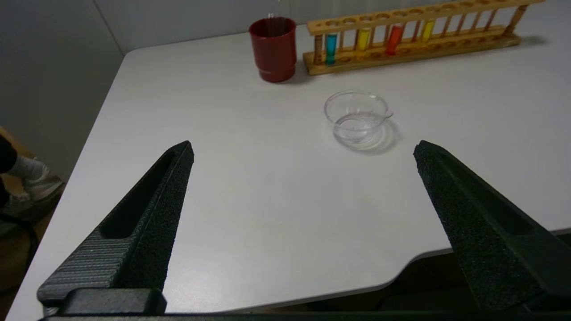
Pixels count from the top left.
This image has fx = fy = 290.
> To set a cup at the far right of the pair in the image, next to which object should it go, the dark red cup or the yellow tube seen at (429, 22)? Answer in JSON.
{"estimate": "the yellow tube"}
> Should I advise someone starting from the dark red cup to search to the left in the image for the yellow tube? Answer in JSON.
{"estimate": "no"}
